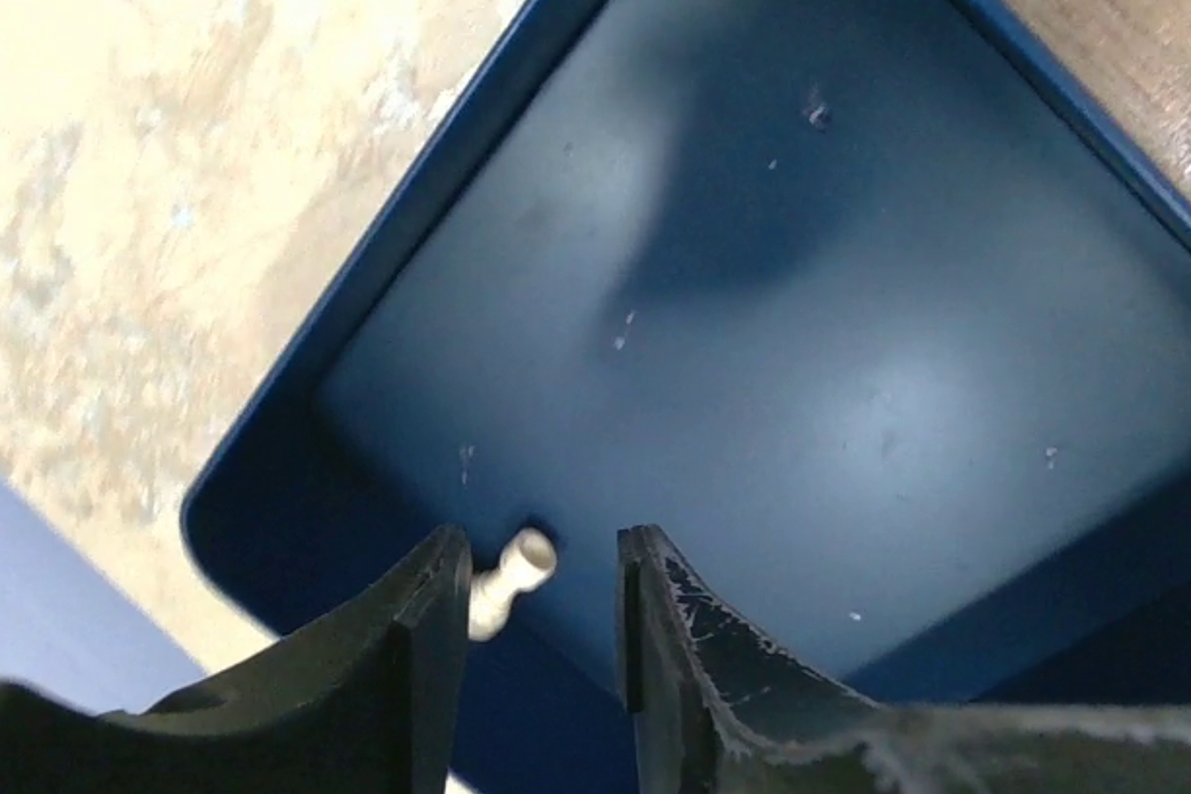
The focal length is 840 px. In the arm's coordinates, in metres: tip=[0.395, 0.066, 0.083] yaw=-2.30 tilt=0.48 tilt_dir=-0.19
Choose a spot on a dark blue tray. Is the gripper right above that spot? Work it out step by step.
Dark blue tray: at (783, 292)
Where the gripper would land: (635, 404)
Error right in the picture ≈ 0.033 m
Error up in the picture ≈ 0.031 m
Picture right, in the arm's axes = (cos(yaw), sin(yaw)) = (cos(-2.30), sin(-2.30)) = (-0.666, -0.746)
Picture up, in the arm's axes = (-sin(yaw), cos(yaw)) = (0.746, -0.666)
Move = error right * picture right + error up * picture up = 0.033 * (-0.666, -0.746) + 0.031 * (0.746, -0.666) = (0.001, -0.045) m
Target = tip + move = (0.395, 0.066) + (0.001, -0.045) = (0.396, 0.021) m
Distance to move = sqrt(0.001^2 + (-0.045)^2) = 0.045 m
Lined up (within 0.02 m)? 0.045 >= 0.02, so no
